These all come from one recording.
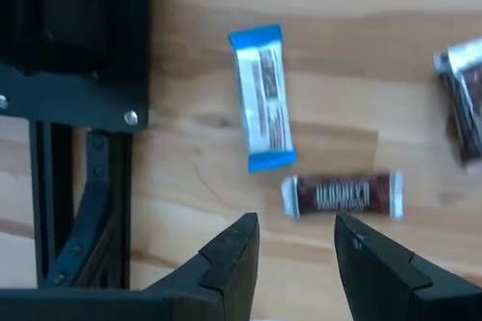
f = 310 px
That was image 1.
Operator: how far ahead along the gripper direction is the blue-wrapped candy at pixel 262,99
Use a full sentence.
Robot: The blue-wrapped candy at pixel 262,99 lies ahead of the gripper tips, along the gripper axis, by 4.3 inches.
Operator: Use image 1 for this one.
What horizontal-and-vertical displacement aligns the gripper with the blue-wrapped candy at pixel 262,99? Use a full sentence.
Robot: To line the gripper up with the blue-wrapped candy at pixel 262,99, it should move 0.7 inches to the left and 1.3 inches up.
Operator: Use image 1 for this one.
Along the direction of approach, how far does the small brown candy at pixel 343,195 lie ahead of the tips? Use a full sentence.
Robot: The small brown candy at pixel 343,195 lies ahead of the gripper tips, along the gripper axis, by 3.9 inches.
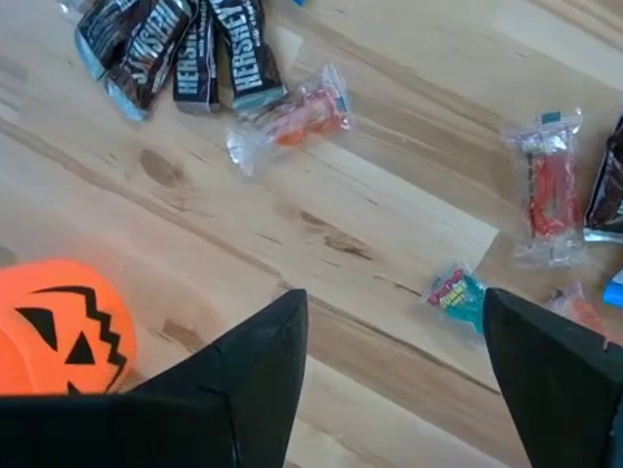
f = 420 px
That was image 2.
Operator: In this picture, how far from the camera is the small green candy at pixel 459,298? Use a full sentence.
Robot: The small green candy at pixel 459,298 has a depth from the camera of 9.3 inches.
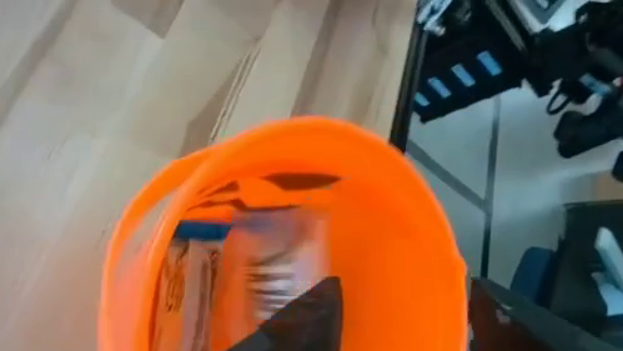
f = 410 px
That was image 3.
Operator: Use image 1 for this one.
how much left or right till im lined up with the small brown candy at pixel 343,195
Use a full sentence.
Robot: The lateral offset of the small brown candy at pixel 343,195 from the gripper fingertips is 1.5 inches to the right.
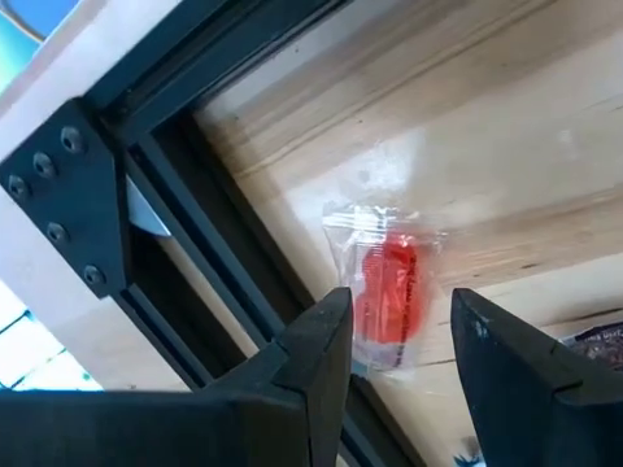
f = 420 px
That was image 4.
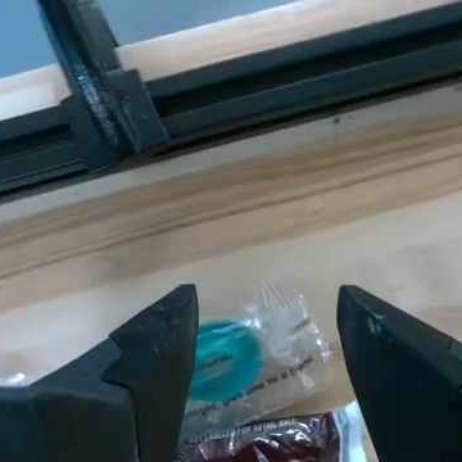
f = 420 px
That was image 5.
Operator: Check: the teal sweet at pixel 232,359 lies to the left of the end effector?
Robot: Yes.
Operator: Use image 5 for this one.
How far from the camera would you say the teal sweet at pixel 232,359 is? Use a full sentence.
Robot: Looking through the camera, the teal sweet at pixel 232,359 is about 5.1 inches away.
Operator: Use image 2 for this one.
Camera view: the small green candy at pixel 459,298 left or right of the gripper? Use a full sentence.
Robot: Relative to my fingers, the small green candy at pixel 459,298 is on my right.
